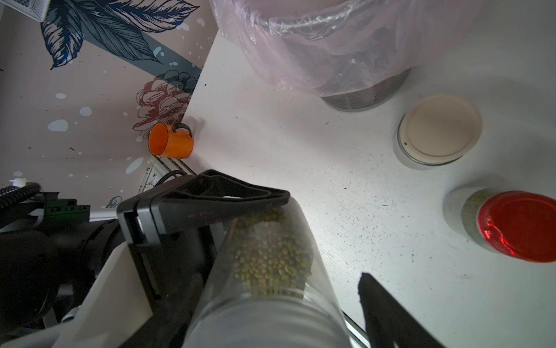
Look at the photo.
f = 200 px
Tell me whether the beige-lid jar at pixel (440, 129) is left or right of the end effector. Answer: right
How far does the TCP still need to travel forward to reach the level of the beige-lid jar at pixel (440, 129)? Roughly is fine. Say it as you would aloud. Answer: eighteen centimetres
